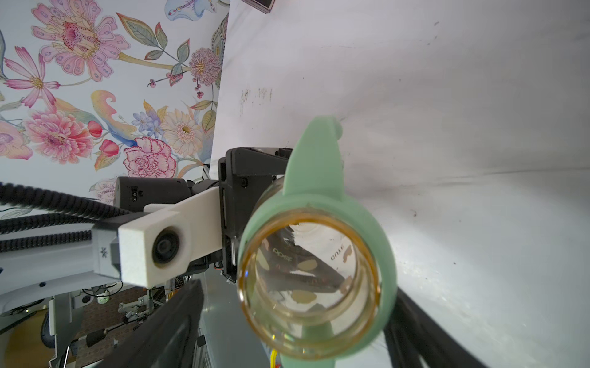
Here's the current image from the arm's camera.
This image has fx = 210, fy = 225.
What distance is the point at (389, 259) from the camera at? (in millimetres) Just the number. 73
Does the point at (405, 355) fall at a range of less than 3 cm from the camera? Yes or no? no
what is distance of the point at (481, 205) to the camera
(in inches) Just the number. 5.8
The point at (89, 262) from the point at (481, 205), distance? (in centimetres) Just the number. 35.3
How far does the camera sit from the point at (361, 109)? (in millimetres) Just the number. 221
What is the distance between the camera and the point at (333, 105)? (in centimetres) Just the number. 25.0
